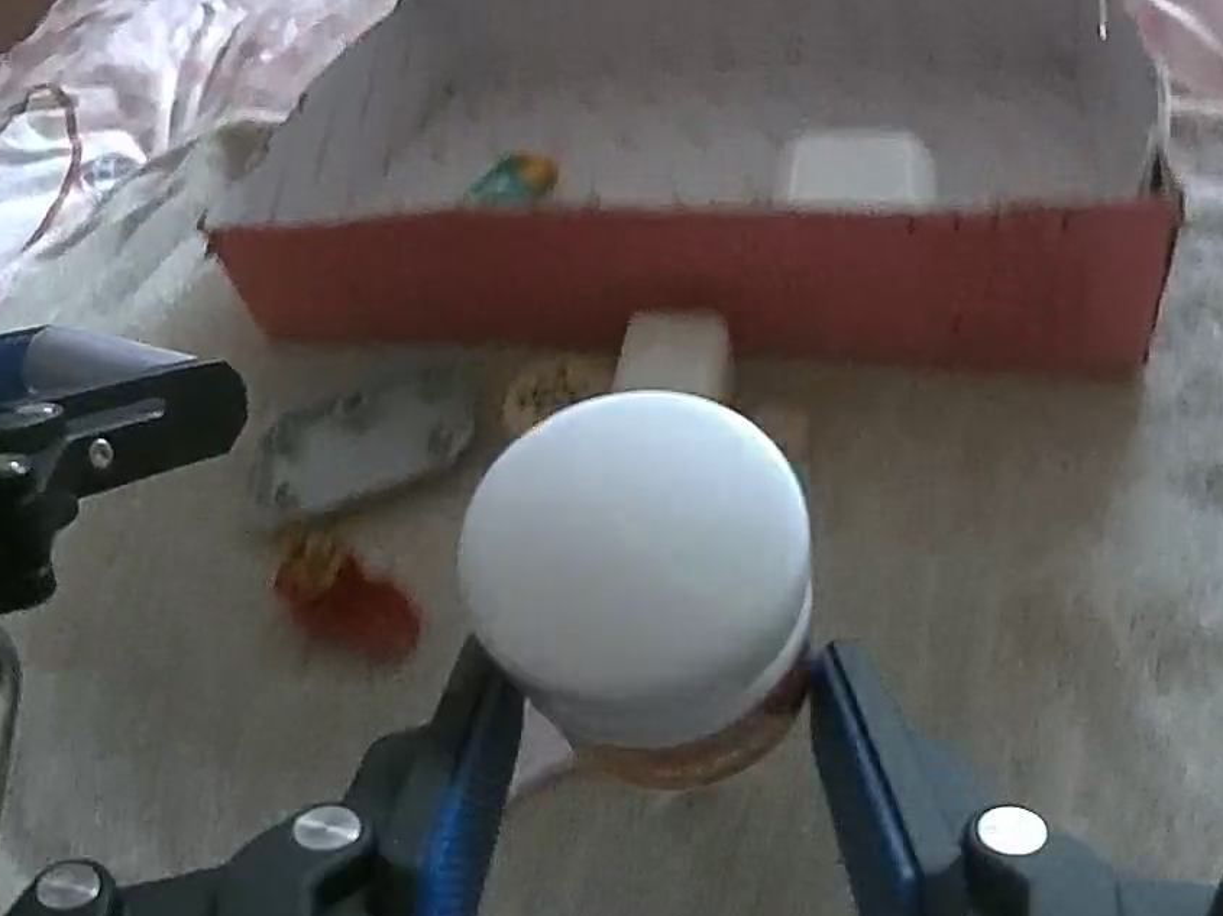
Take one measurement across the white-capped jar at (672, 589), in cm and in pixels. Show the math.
Actual size ≈ 3.9 cm
Edge pixels: (459, 589), (814, 589)
Size in the image = 814 - 459 = 355 px
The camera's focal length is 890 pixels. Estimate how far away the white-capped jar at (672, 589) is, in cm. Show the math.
Distance from the camera = focal length * actual size / size in the image = 890 * 3.9 / 355 = 9.8 cm
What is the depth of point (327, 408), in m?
0.246
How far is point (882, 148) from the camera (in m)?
0.222
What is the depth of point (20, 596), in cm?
9.3
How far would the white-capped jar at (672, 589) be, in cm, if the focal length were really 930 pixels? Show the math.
Distance from the camera = focal length * actual size / size in the image = 930 * 3.9 / 355 = 10.2 cm
